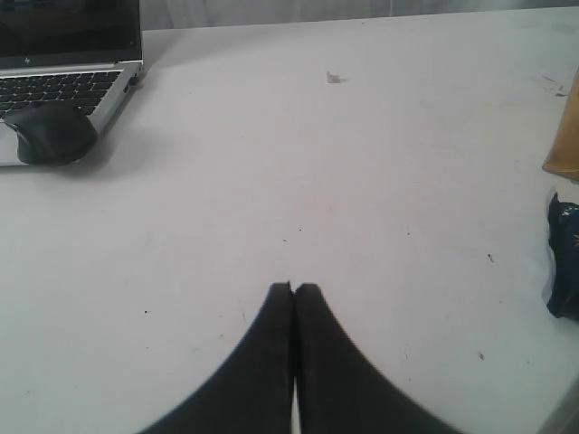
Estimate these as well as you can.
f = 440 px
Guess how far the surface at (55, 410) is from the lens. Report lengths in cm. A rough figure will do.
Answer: 24 centimetres.
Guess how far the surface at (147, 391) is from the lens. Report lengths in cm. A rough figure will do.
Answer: 24 centimetres.
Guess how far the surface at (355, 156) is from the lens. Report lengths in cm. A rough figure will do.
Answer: 39 centimetres.
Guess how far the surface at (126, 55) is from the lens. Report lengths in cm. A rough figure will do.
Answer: 53 centimetres.
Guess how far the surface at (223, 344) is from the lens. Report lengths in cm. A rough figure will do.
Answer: 26 centimetres.
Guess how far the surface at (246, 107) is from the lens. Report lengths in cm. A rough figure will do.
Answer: 47 centimetres.
